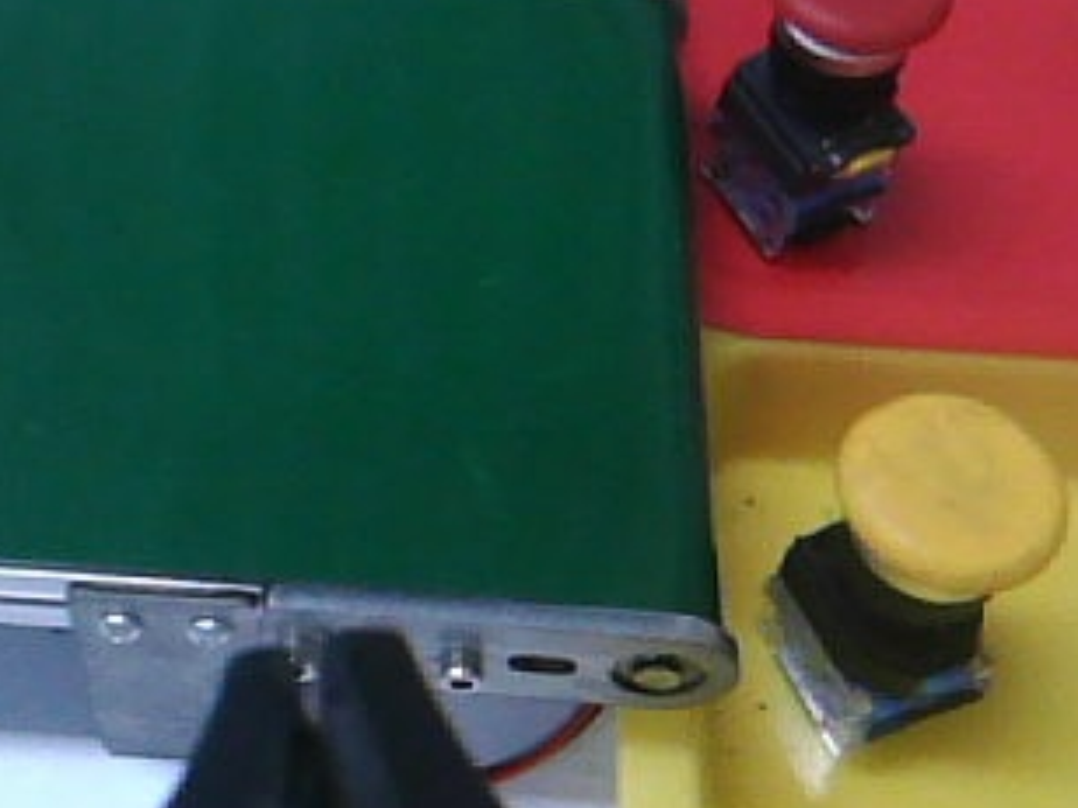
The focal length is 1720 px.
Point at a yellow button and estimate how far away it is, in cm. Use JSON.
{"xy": [953, 501], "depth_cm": 29.2}
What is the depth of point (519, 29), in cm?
36.7
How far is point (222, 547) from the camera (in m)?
0.295
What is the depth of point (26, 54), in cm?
36.0
